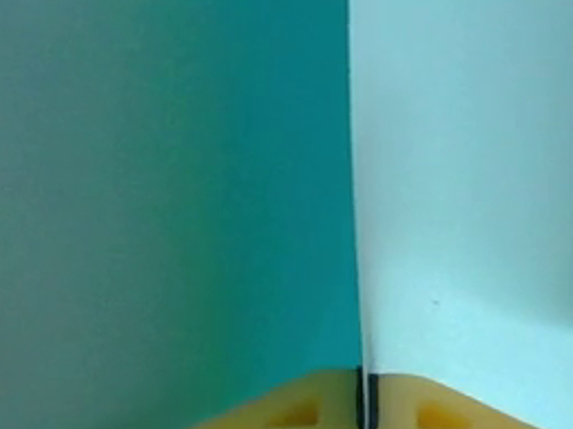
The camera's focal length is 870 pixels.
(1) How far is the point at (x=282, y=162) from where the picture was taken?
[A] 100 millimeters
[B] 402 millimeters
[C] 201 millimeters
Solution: [A] 100 millimeters
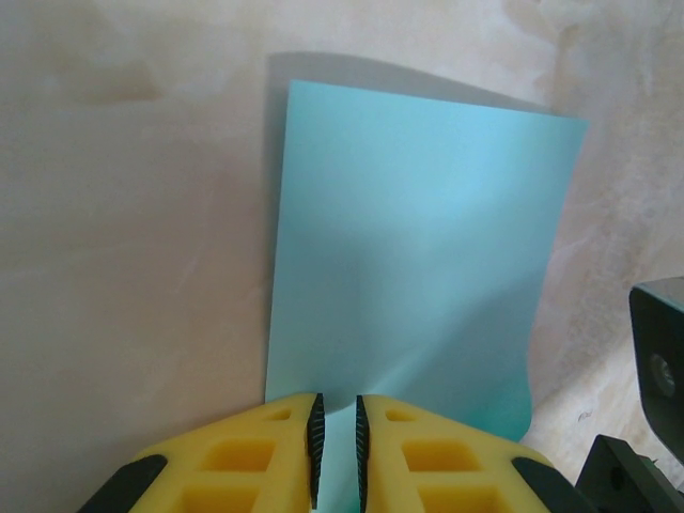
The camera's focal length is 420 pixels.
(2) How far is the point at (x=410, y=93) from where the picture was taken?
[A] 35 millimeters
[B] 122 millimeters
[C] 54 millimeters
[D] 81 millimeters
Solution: [D] 81 millimeters
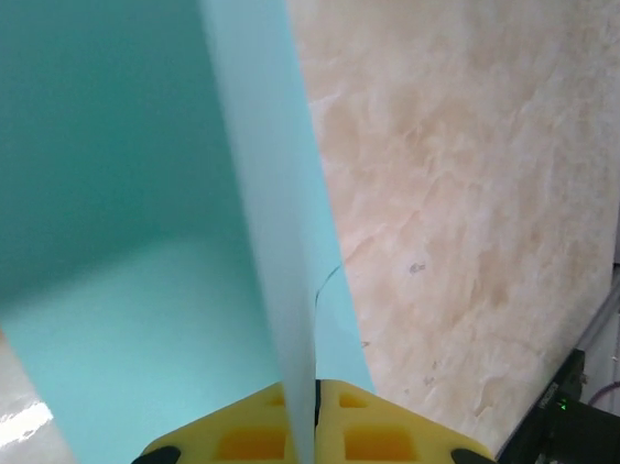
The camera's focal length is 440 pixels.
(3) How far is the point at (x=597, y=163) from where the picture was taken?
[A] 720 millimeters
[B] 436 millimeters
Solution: [B] 436 millimeters
